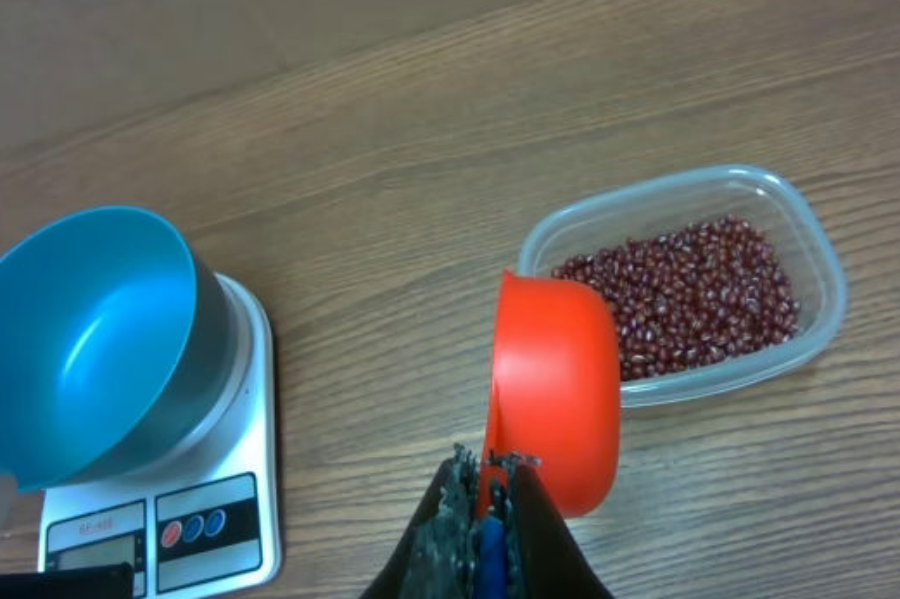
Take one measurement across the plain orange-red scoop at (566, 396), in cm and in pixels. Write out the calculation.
True size: about 2.7 cm
Endpoints: (492, 389), (619, 401)
Size in the image = sqrt((619 - 492)^2 + (401 - 389)^2) = 128 px
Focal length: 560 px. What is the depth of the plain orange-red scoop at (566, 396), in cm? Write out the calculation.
Distance = focal length * true size / size in the image = 560 * 2.7 / 128 = 11.8 cm
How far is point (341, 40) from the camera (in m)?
0.508
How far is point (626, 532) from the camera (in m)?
0.309
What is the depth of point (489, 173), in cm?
43.1
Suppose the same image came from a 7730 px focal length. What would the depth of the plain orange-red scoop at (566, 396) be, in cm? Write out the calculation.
Distance = focal length * true size / size in the image = 7730 * 2.7 / 128 = 163.1 cm
